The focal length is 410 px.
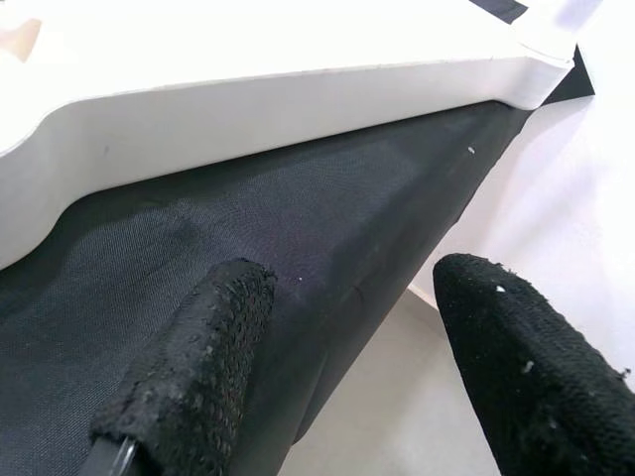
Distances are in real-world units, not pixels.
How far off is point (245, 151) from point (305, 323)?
0.067 m

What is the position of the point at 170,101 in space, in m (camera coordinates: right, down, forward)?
(-0.042, -0.039, 0.112)

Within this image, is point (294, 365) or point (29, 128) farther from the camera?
point (294, 365)

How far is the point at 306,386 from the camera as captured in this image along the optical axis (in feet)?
0.395

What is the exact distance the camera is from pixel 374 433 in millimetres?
814

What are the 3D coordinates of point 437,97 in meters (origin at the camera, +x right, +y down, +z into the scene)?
(0.069, -0.085, 0.239)

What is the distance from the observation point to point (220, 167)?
0.479ft

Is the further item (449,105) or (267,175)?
(449,105)

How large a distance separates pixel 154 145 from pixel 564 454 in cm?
11.8

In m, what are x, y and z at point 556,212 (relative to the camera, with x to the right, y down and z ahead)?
(0.408, -0.048, 0.695)

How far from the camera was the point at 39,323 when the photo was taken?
9.6cm

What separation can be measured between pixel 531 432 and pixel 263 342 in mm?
67

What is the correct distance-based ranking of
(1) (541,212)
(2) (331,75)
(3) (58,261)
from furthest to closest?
1. (1) (541,212)
2. (2) (331,75)
3. (3) (58,261)

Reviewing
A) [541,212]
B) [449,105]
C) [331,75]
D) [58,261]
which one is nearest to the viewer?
[58,261]

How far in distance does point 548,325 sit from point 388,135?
0.164m

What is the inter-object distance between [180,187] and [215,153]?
17mm

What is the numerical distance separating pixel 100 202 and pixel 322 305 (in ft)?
0.241

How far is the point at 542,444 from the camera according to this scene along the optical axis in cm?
6.0

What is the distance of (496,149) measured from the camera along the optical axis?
0.919ft

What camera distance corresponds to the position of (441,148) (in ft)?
0.750

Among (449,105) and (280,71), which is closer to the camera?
(280,71)

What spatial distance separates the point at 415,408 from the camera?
0.862 m

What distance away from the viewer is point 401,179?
19.3 cm
